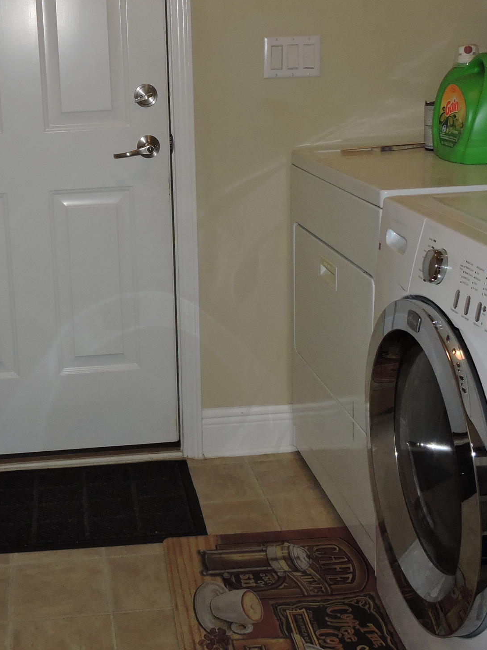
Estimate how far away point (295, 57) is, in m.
2.604
